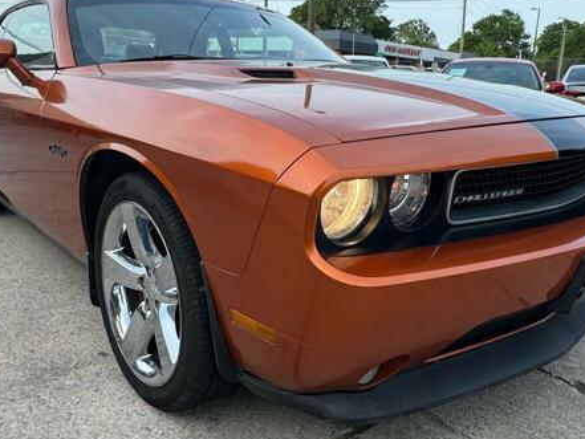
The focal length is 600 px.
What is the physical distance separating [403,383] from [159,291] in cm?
78

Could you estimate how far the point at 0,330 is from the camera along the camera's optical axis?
252 centimetres

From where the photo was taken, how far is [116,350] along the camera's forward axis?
2.14 metres

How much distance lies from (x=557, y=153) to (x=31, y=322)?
217cm

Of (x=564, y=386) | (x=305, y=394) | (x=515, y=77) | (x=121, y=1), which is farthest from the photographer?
(x=515, y=77)

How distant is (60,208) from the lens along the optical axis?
242cm

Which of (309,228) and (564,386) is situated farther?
(564,386)

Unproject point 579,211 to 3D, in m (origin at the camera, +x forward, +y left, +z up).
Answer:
(1.75, -0.84, 0.02)

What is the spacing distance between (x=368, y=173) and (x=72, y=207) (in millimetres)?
1436

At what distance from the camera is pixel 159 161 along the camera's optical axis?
1654 mm

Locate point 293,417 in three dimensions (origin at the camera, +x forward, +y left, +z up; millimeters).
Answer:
(1956, -5, -636)

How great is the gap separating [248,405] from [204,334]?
1.50ft

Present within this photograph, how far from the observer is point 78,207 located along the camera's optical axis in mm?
2228

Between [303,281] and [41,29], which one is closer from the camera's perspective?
[303,281]

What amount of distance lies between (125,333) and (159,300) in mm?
303

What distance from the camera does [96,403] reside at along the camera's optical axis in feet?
6.60

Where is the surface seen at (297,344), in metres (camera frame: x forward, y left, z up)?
(1.36, -0.01, -0.28)

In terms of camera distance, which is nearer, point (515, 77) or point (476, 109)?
point (476, 109)

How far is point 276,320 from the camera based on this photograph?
1.38m

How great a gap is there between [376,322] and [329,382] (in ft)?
0.74

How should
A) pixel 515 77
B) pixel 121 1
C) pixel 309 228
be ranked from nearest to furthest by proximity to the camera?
pixel 309 228 < pixel 121 1 < pixel 515 77

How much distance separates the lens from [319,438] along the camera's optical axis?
1.85 meters

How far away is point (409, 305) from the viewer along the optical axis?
4.34 feet
